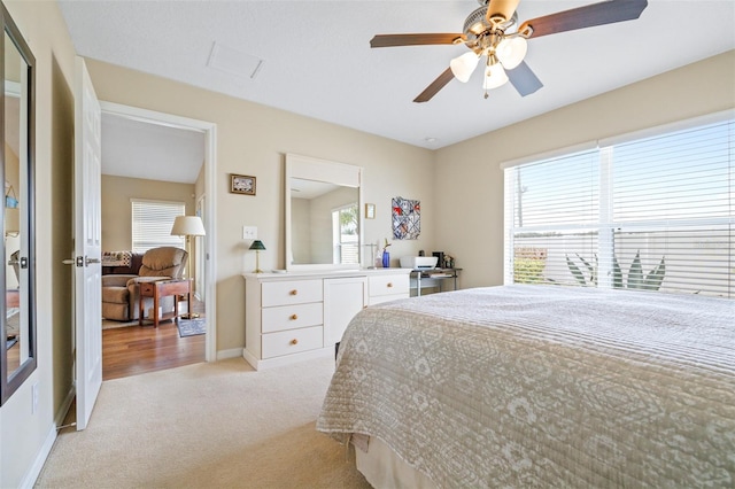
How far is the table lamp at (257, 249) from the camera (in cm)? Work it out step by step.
Endpoints: (253, 241), (261, 272)
Physical size ≈ 30.8 cm
Apparent size = √((261 − 253)² + (272 − 241)²) = 32 px
Focal length ≈ 320 px
Depth = focal length × physical size / apparent size = 320 × 30.8 / 32 = 308.0 cm
